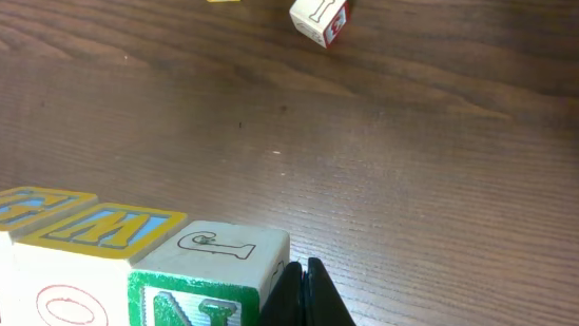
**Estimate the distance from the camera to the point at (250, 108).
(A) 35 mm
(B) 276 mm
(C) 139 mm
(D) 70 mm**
(B)

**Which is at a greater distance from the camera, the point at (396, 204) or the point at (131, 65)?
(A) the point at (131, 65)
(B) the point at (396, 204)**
(A)

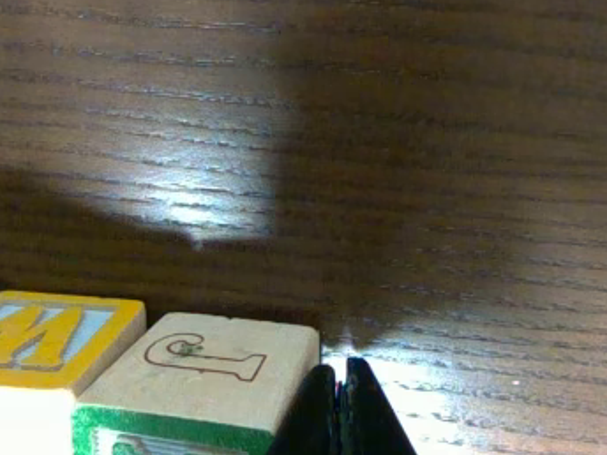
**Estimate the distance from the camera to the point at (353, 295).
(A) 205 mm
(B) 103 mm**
(B)

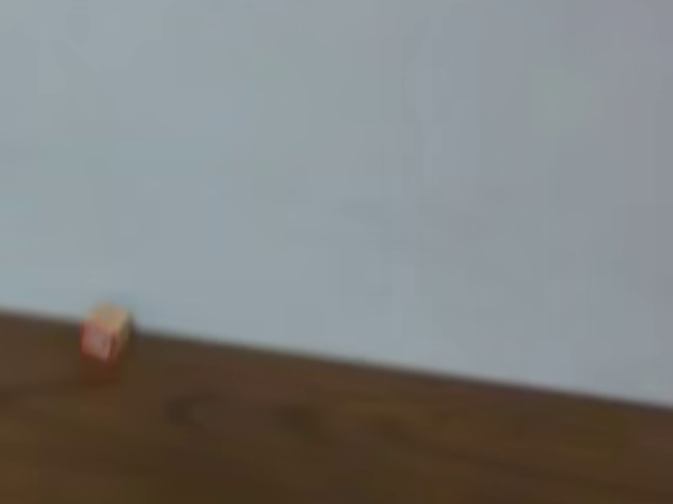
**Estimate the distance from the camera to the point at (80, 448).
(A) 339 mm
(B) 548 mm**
(B)

